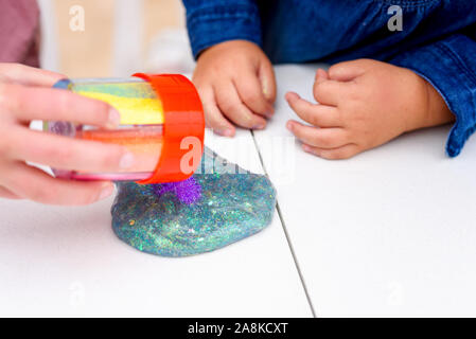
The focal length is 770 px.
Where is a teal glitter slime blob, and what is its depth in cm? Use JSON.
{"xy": [200, 218], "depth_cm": 49.6}
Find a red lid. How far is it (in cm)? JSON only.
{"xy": [177, 127], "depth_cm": 45.2}
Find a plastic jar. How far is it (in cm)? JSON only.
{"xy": [143, 126], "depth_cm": 44.8}
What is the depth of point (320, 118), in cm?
58.8
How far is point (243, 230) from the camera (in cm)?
49.5
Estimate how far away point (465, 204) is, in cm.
53.1
